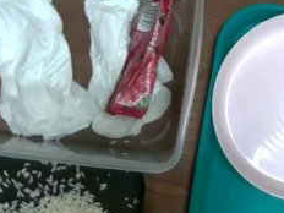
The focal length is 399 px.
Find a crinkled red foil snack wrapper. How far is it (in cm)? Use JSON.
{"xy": [140, 61], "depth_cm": 36.7}
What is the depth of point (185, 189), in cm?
40.9
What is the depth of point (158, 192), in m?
0.410
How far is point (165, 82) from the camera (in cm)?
40.4
